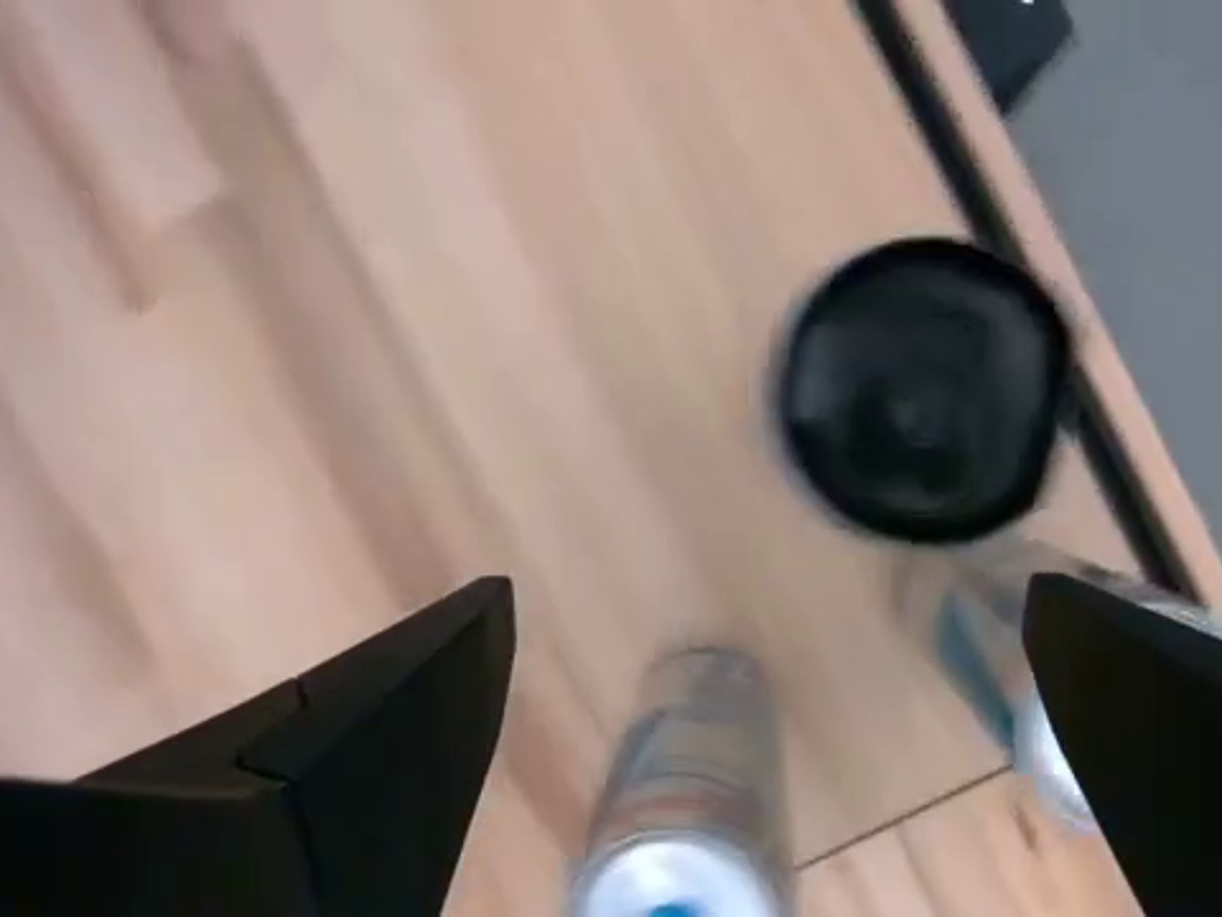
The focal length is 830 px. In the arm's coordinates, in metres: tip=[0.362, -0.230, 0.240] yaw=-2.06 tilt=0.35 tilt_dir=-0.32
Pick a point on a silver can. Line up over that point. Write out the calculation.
Silver can: at (688, 857)
Going straight down, the gripper lands at: (764, 504)
Offset right in the image ≈ -0.018 m
Offset up in the image ≈ -0.067 m
Image right, in the arm's axes = (cos(yaw), sin(yaw)) = (cos(-2.06), sin(-2.06)) = (-0.470, -0.883)
Image up, in the arm's axes = (-sin(yaw), cos(yaw)) = (0.883, -0.470)
Move = offset right × image right + offset up × image up = -0.018 × (-0.470, -0.883) + (-0.067) × (0.883, -0.470) = (-0.051, 0.047) m
Target = tip + move = (0.362, -0.230) + (-0.051, 0.047) = (0.311, -0.183) m
Length of the move = √((-0.051)² + 0.047²) = 0.069 m
Lined up to begin with (within 0.02 m)? 0.069 ≥ 0.02, so no
